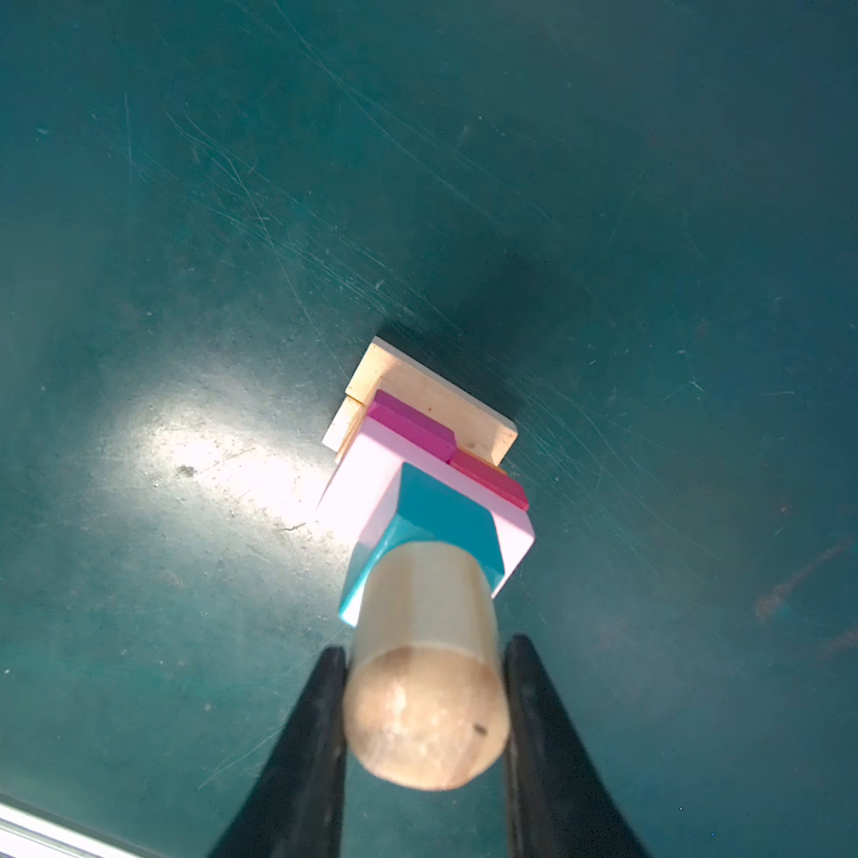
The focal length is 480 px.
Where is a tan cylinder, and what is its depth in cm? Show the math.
Position in the image: (428, 725)
Endpoints: (350, 670), (499, 663)
Apparent size = √((499 − 350)² + (670 − 663)²) = 149 px
True size ≈ 2.6 cm
Depth = focal length × true size / apparent size = 480 × 2.6 / 149 = 8.4 cm
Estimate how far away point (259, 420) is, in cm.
23.1
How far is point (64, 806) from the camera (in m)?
0.308
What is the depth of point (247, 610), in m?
0.261
